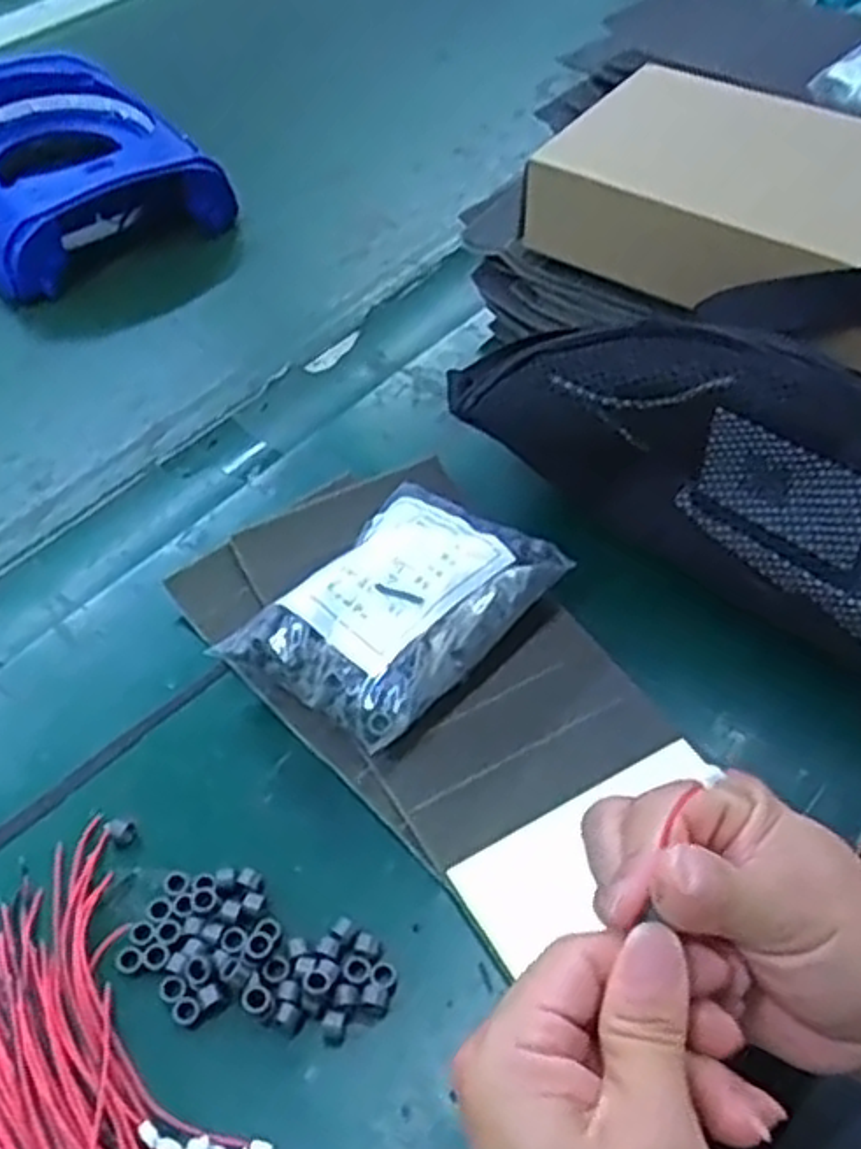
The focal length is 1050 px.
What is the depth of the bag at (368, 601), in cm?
48.6
